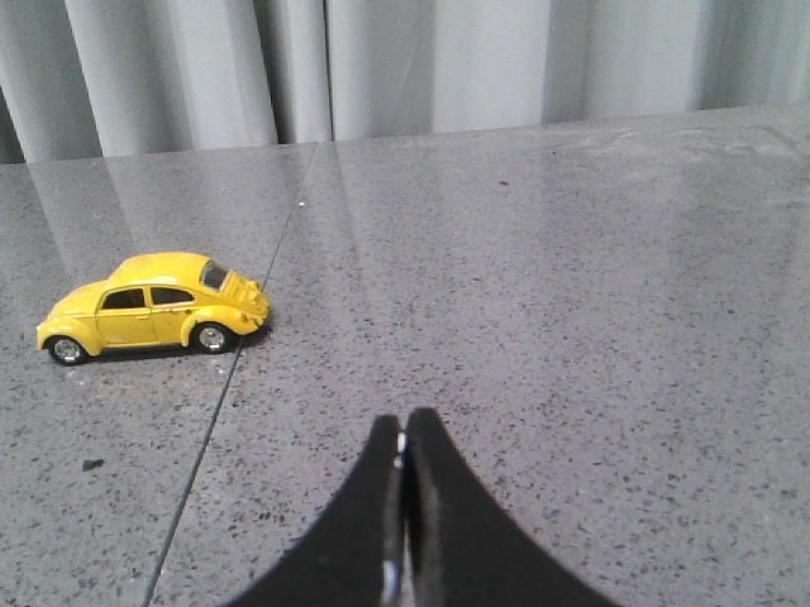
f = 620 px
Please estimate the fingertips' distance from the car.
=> about 20.8 cm
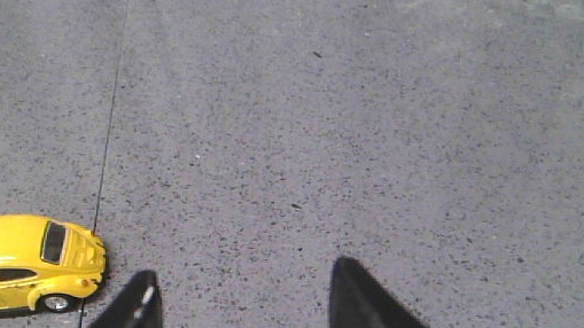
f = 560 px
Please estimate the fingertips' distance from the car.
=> about 20.2 cm
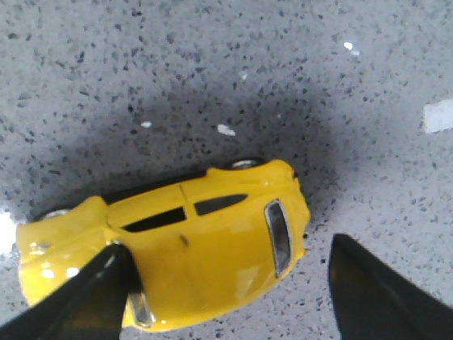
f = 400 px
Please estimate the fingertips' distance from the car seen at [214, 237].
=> about 1.1 cm
